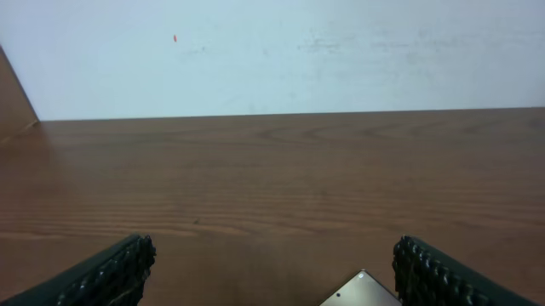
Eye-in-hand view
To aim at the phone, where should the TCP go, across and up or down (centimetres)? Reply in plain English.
Needs 7.9 centimetres right and 14.9 centimetres down to point at the phone.

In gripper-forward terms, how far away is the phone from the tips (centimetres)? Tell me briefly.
Around 9.6 centimetres forward.

